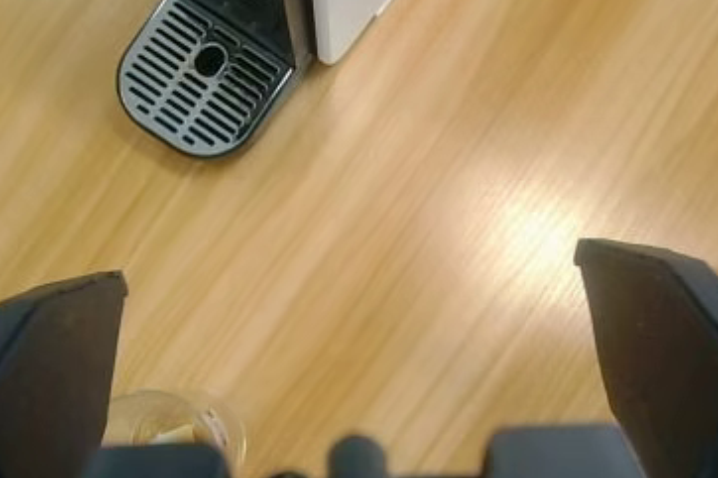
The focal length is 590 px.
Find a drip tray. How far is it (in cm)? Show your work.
Position in the image: (201, 82)
Endpoints: (135, 41), (259, 124)
Size in pixels = √((259 - 135)² + (124 - 41)²) = 149 px
Real size ≈ 8.3 cm
Distance from the camera = focal length · real size / size in pixels = 590 · 8.3 / 149 = 32.9 cm
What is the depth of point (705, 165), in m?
0.35
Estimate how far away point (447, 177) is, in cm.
35.3
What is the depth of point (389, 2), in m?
0.36
